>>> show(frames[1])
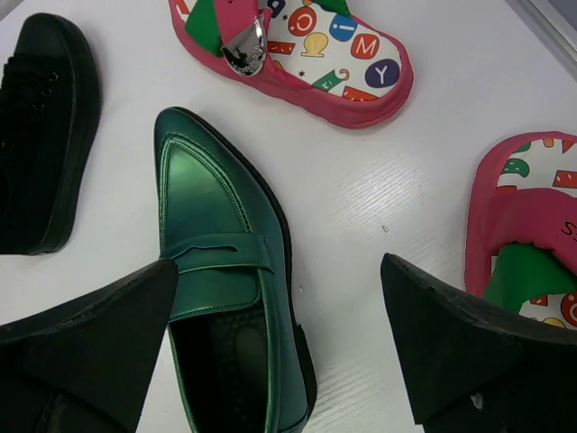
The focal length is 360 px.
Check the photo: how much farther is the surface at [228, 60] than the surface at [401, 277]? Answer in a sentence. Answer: I'd say 0.178 meters.
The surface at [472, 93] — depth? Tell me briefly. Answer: Approximately 0.303 meters.
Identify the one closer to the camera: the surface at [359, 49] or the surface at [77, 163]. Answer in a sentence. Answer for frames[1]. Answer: It looks like the surface at [359, 49] is nearer.
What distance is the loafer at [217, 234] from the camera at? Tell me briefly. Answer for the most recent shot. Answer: Roughly 0.272 meters.
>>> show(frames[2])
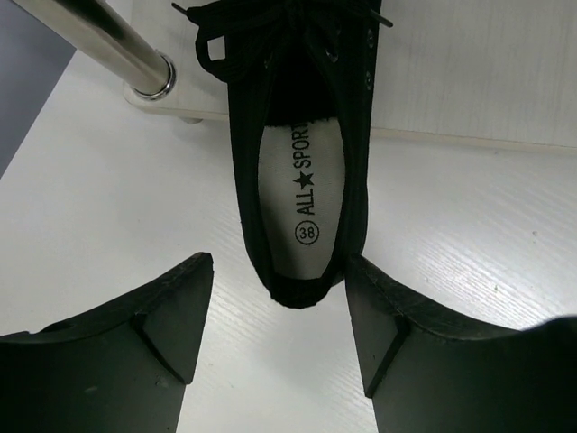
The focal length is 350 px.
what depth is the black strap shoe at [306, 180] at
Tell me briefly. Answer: 0.164 meters.
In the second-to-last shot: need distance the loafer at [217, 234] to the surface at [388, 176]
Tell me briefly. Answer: About 0.156 meters.
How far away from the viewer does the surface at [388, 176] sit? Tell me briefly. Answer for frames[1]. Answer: 0.312 meters.
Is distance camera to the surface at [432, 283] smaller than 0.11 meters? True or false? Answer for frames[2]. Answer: False.
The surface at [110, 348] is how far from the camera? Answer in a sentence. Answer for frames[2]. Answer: The surface at [110, 348] sits about 0.070 meters away.
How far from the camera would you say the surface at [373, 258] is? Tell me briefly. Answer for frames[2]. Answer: 0.266 meters, roughly.
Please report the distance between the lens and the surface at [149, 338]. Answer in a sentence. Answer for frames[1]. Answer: I'd say 0.120 meters.
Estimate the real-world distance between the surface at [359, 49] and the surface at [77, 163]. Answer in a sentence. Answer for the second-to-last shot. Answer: I'd say 0.301 meters.
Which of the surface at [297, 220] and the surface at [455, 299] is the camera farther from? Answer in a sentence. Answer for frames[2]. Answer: The surface at [455, 299] is the farther one.
